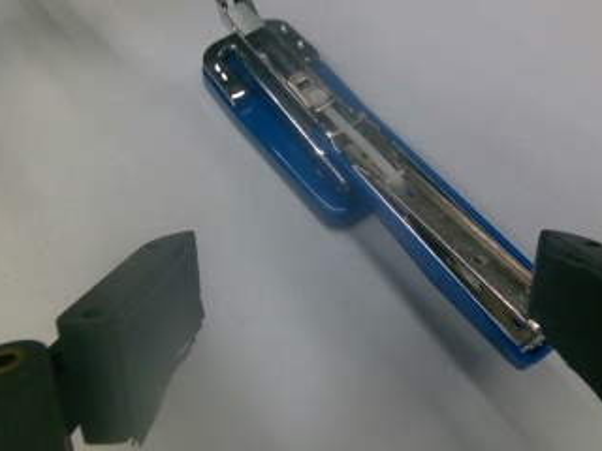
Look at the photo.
depth from camera for the spot at pixel (104,158)
Answer: Roughly 0.215 m from the viewpoint.
Depth reading at the spot at pixel (589,346)?
Answer: Depth: 0.074 m.
How much farther from the camera is the spot at pixel (168,119) than the spot at pixel (100,316)?
Answer: It's 0.159 m deeper.
Along the viewing direction, how far away is the spot at pixel (140,271)?
Answer: Maybe 0.078 m.
